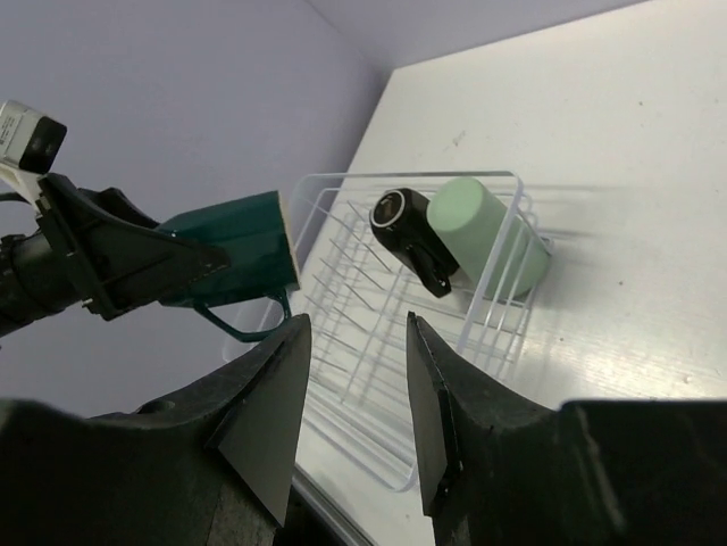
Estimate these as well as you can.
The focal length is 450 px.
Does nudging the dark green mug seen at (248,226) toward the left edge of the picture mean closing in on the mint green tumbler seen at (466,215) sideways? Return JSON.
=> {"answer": "no"}
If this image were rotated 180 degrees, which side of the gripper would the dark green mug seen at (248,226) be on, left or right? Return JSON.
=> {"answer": "right"}
